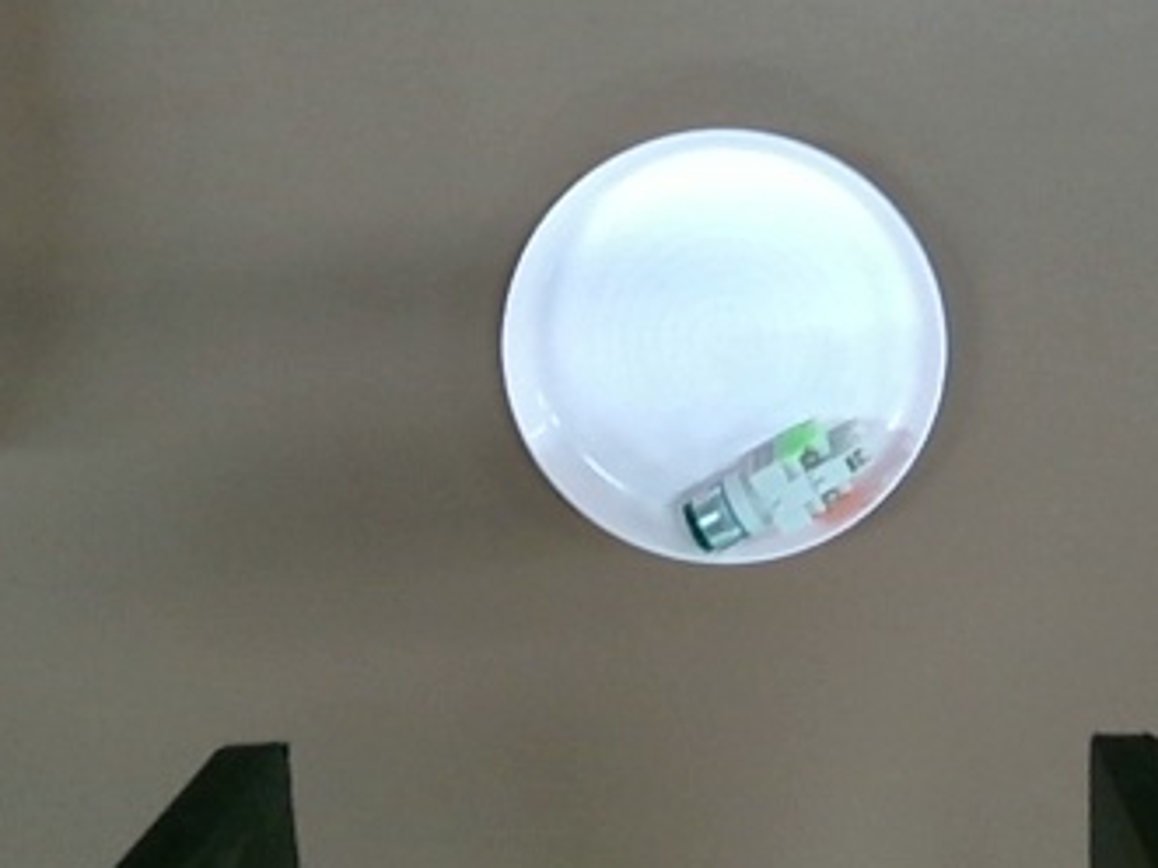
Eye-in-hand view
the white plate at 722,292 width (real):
18.5 cm
